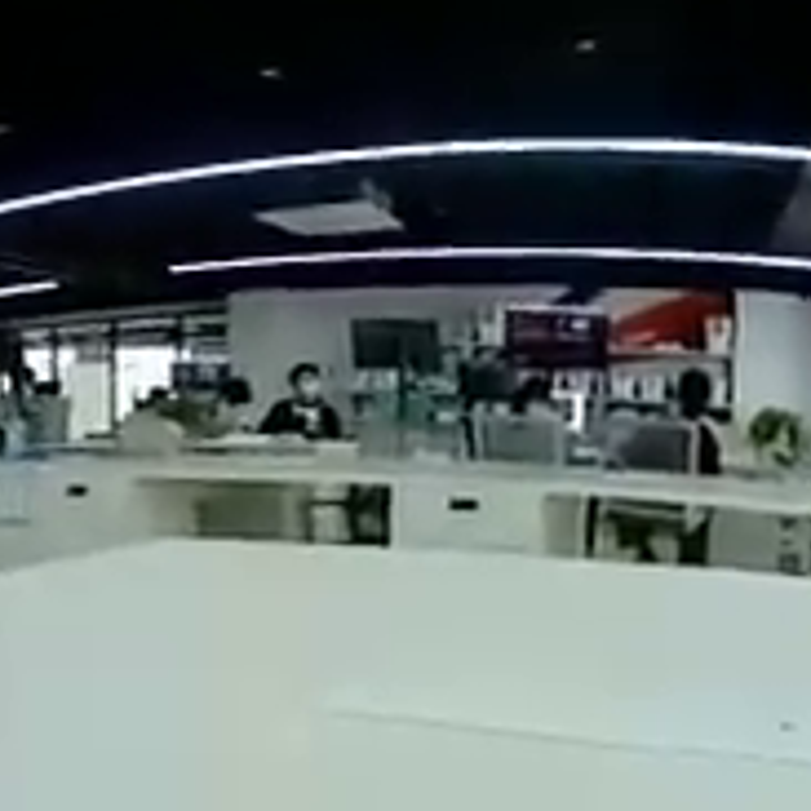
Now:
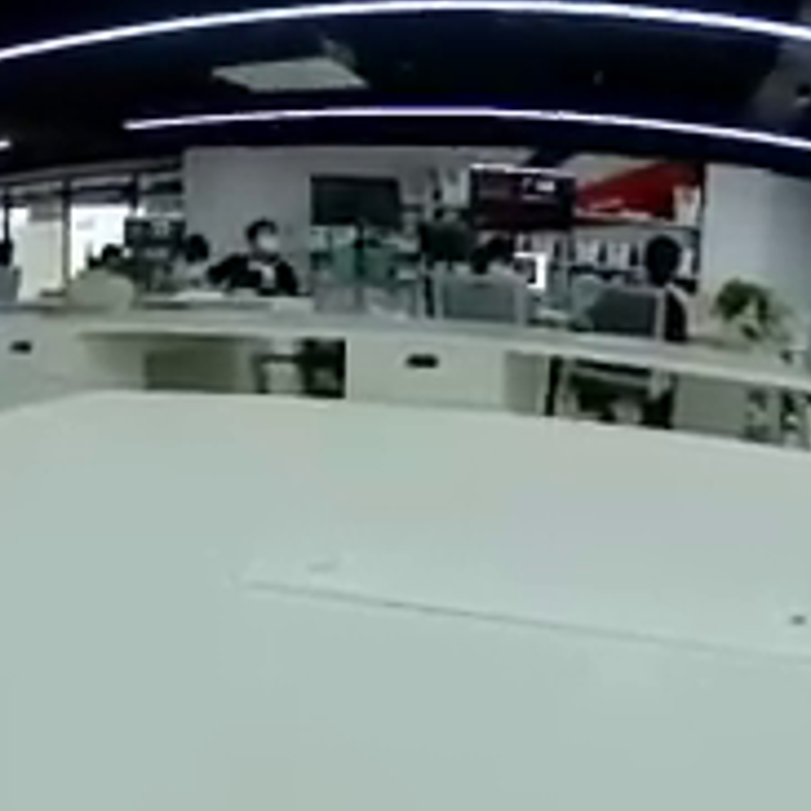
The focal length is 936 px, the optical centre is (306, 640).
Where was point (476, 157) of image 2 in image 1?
[512, 296]
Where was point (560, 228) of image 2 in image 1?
[596, 365]
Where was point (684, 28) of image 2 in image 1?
[706, 159]
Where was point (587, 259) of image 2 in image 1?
[622, 394]
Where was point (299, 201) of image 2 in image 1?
[340, 344]
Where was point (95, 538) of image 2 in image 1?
[182, 673]
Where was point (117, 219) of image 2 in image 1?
[163, 361]
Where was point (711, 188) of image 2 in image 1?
[741, 316]
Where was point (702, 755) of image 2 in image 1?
out of view
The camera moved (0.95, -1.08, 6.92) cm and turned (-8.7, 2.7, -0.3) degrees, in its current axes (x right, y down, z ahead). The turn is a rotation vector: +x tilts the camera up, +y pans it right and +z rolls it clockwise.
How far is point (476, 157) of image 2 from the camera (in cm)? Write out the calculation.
Match in image 1: (512, 296)
Lens distortion: too large to triangulate
Estimated depth ≈ 490.9 cm
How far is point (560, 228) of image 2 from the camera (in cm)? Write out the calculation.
Match in image 1: (596, 365)
Lens distortion: too large to triangulate
Estimated depth ≈ 481.5 cm
